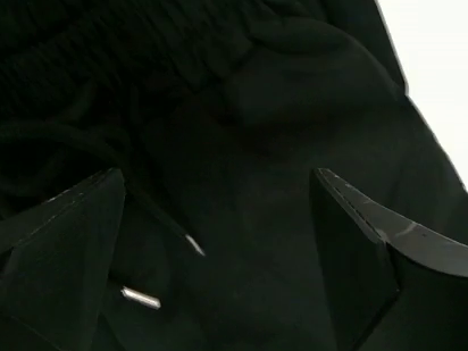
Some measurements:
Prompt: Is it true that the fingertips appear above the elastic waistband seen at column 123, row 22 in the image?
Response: No.

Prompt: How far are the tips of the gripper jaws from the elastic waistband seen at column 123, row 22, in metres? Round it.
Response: 0.07 m from the fingertips.

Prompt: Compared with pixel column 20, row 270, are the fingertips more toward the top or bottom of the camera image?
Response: The fingertips are closer to the top edge than pixel column 20, row 270.

